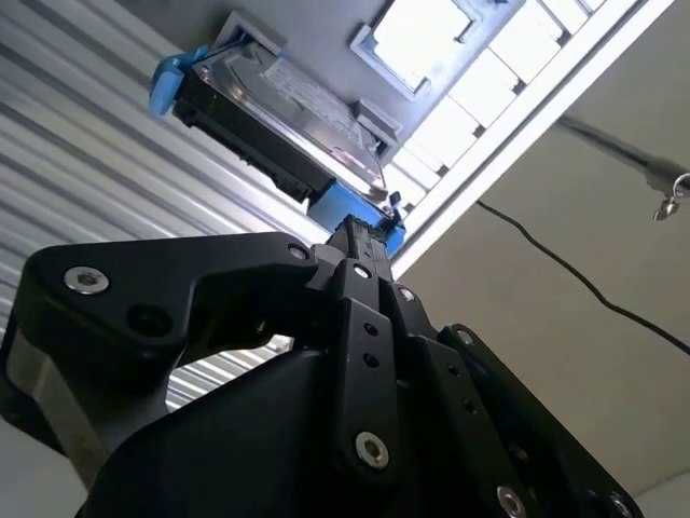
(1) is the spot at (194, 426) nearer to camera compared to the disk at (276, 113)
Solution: Yes.
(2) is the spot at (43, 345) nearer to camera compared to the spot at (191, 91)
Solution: Yes.
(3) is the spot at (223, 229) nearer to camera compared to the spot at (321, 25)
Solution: No.
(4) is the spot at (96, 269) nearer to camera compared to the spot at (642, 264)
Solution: Yes.
